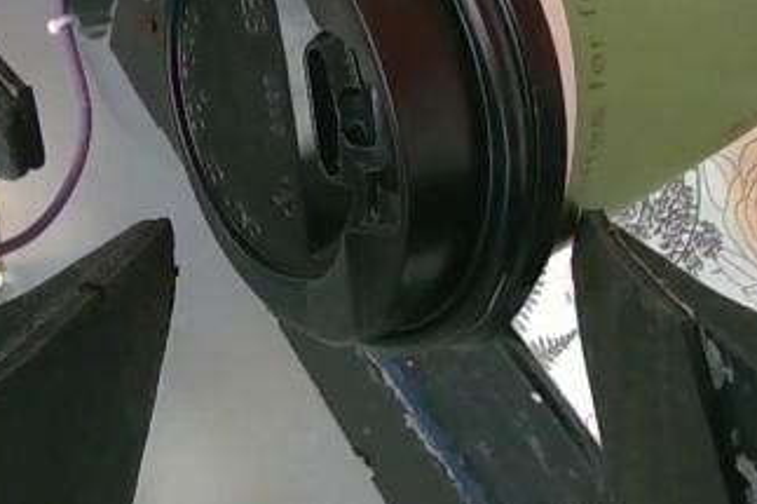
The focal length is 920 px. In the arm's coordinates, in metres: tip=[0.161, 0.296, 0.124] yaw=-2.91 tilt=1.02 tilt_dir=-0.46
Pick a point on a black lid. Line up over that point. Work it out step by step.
Black lid: at (364, 71)
Going straight down, the gripper lands at: (374, 236)
Offset right in the picture ≈ 0.014 m
Offset up in the picture ≈ 0.032 m
Picture right, in the arm's axes = (cos(yaw), sin(yaw)) = (cos(-2.91), sin(-2.91)) = (-0.973, -0.230)
Picture up, in the arm's axes = (-sin(yaw), cos(yaw)) = (0.230, -0.973)
Move = offset right * picture right + offset up * picture up = 0.014 * (-0.973, -0.230) + 0.032 * (0.230, -0.973) = (-0.006, -0.034) m
New position = tip + move = (0.161, 0.296) + (-0.006, -0.034) = (0.155, 0.262) m
Length of the move = sqrt((-0.006)^2 + (-0.034)^2) = 0.035 m
Lined up before moving (within 0.02 m)? 0.035 >= 0.02, so no
